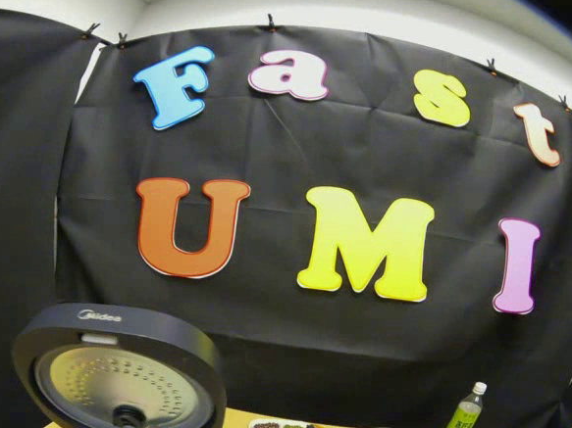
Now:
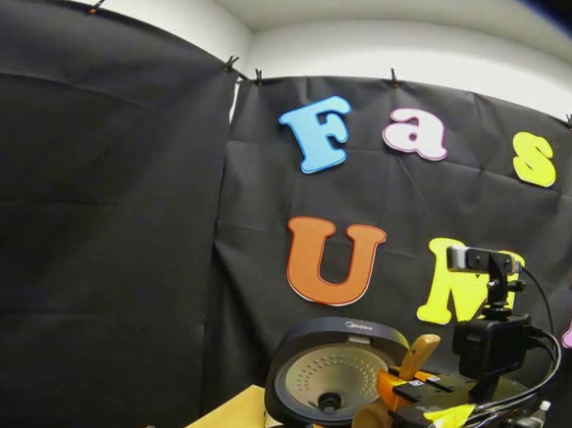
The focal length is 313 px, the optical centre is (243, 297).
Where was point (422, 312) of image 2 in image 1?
[304, 278]
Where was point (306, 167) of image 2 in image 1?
[158, 124]
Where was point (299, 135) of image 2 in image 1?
[153, 91]
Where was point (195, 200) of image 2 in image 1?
[34, 176]
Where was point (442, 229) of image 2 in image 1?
[324, 177]
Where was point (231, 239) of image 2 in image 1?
[75, 213]
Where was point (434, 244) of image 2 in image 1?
[313, 194]
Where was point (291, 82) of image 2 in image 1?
[155, 40]
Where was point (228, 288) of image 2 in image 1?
[80, 270]
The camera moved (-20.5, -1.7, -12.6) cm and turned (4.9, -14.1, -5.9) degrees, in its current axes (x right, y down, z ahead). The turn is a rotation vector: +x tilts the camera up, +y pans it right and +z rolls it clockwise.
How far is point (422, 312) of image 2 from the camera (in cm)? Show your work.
In image 1: (304, 278)
Lens distortion: too large to triangulate
Estimated depth ~ 82.7 cm
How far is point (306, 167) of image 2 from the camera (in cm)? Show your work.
In image 1: (158, 124)
Lens distortion: too large to triangulate
Estimated depth ~ 95.7 cm
